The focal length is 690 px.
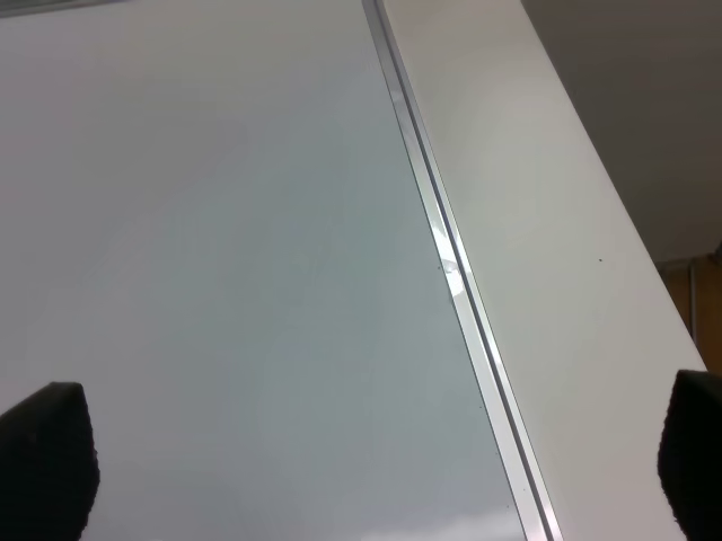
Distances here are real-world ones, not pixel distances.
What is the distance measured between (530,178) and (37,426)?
0.435 metres

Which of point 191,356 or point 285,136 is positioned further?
point 285,136

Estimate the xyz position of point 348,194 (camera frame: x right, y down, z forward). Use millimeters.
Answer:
(-11, -54, 481)

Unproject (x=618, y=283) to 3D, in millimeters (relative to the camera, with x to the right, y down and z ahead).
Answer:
(160, 8, 435)

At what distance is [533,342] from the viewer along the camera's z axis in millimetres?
407

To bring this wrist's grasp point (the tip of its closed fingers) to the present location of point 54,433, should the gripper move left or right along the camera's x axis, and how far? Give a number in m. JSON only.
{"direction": "left", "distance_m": 0.049}

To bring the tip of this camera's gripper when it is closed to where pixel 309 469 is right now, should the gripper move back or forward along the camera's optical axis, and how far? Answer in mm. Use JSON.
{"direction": "forward", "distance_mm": 238}

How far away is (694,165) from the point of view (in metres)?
1.040

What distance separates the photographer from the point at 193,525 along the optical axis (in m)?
0.341

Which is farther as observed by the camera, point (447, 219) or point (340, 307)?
point (447, 219)

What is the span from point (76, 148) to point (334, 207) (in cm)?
19.9

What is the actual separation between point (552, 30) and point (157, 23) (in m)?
0.443

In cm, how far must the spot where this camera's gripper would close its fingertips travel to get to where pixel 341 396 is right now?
26.8

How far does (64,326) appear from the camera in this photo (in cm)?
41.2

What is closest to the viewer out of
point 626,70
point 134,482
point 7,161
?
point 134,482

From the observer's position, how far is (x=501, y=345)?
406 mm

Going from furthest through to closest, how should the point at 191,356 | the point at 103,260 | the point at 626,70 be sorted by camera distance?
the point at 626,70 → the point at 103,260 → the point at 191,356

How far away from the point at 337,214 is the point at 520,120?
0.171 meters

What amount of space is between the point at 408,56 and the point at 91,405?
1.223 ft

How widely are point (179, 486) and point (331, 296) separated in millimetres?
140

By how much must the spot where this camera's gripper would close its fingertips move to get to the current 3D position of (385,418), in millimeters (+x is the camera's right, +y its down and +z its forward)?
(9, 51, 256)

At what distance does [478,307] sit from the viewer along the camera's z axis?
1.389 ft

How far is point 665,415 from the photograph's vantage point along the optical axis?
380 millimetres

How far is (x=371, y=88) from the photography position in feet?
1.814

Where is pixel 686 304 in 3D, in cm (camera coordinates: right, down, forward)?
(60.6, 6.3, 130.3)

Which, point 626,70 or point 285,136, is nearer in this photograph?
point 285,136

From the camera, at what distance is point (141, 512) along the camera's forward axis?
344 mm
